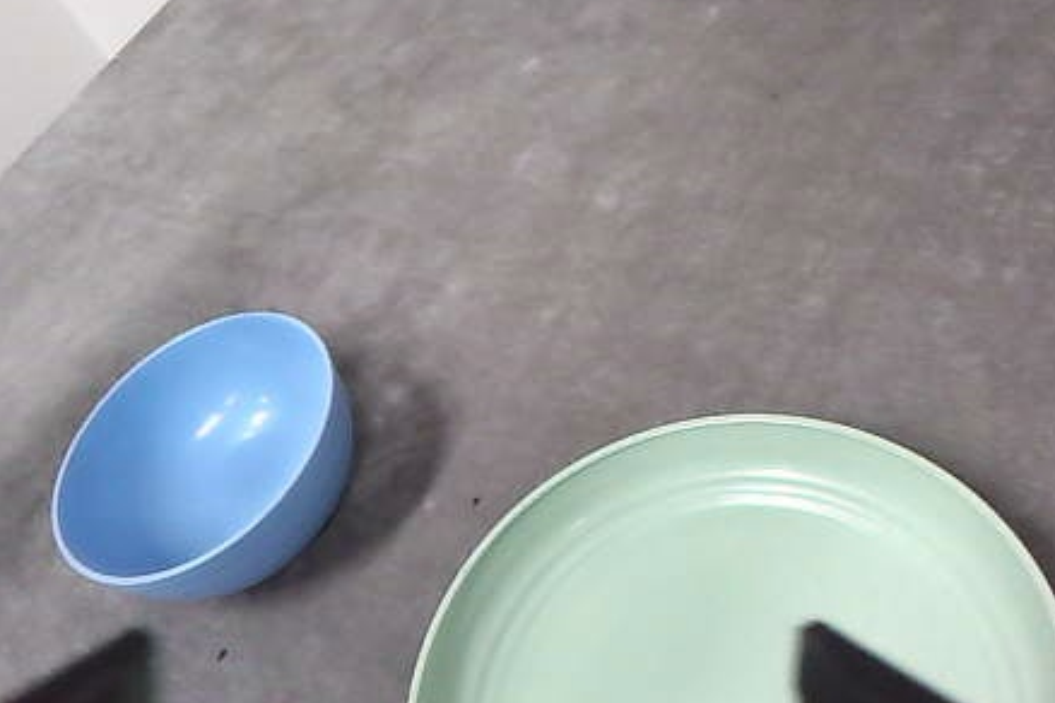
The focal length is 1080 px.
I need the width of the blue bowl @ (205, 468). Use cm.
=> 12.9 cm.
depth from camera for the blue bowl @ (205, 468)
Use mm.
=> 502 mm.
